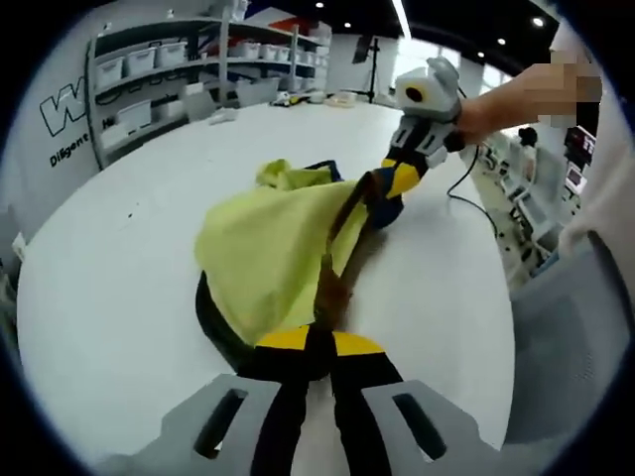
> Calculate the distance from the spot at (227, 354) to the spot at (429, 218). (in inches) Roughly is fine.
Approximately 12 inches
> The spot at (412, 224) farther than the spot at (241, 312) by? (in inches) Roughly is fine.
Approximately 5 inches
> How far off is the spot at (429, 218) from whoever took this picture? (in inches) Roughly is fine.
Approximately 12 inches
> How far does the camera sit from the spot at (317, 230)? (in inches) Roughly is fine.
Approximately 7 inches
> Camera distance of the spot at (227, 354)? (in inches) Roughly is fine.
Approximately 5 inches
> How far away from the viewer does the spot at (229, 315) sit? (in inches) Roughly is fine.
Approximately 6 inches
